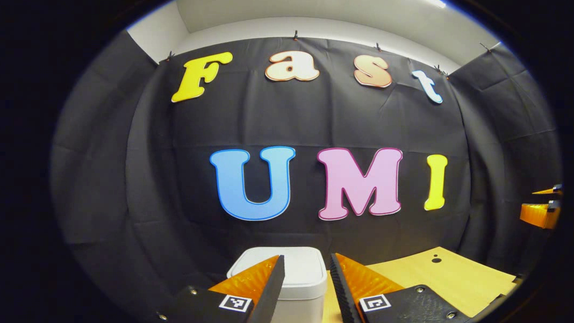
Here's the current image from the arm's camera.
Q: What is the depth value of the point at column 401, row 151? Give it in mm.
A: Somewhere near 608mm.
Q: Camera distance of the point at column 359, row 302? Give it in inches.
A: 2.1in.
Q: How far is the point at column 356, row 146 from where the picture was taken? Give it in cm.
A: 62.7cm, roughly.
